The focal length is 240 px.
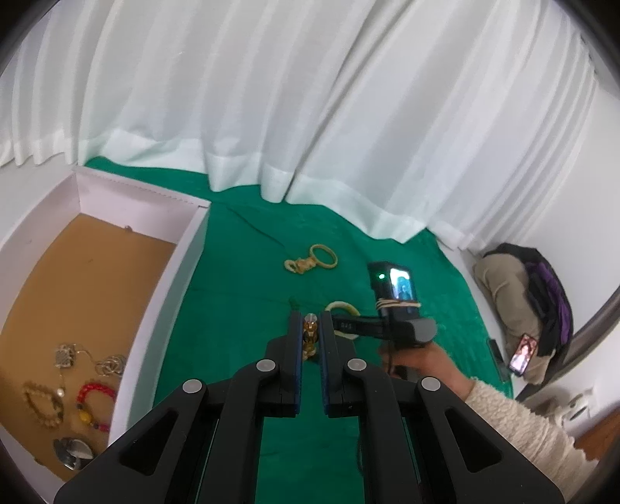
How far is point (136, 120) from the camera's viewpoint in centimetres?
38.3

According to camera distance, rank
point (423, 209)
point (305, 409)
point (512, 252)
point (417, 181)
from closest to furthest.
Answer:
1. point (305, 409)
2. point (417, 181)
3. point (423, 209)
4. point (512, 252)

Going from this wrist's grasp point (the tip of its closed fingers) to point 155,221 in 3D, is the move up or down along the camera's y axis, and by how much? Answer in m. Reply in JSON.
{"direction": "up", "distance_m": 0.092}

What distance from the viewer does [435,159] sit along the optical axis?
0.53 meters

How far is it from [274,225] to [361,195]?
24.9 cm

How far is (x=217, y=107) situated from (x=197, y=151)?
12.1 cm

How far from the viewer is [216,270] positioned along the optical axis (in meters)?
0.36

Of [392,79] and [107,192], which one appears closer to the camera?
[107,192]

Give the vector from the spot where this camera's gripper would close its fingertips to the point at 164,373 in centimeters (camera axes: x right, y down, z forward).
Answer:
(-16.9, 10.3, 9.0)

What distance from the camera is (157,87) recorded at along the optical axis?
0.35 m

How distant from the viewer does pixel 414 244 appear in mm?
733

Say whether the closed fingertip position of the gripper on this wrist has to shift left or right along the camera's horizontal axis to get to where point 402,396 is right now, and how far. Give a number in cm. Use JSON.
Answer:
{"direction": "right", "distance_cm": 3.0}

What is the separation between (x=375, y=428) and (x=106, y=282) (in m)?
0.38

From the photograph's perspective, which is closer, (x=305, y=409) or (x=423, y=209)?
(x=305, y=409)

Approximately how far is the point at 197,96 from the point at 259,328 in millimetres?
490

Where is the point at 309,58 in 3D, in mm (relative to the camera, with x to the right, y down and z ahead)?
(4, -401, 362)

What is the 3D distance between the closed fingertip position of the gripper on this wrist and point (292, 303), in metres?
0.26

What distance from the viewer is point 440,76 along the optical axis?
379 millimetres

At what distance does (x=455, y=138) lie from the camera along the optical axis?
49.2 cm

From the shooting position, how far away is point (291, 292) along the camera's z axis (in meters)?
0.40

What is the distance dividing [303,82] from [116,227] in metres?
0.46

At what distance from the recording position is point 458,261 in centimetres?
84.3

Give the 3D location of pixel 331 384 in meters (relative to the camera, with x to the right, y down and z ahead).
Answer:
(0.008, 0.041, 0.069)

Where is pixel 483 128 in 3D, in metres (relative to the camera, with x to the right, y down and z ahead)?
(0.508, -0.370, 0.478)

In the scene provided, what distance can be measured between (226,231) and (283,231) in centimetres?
12.3

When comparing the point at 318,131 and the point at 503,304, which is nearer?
the point at 318,131

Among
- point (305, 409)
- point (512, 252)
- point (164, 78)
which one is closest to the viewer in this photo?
point (305, 409)
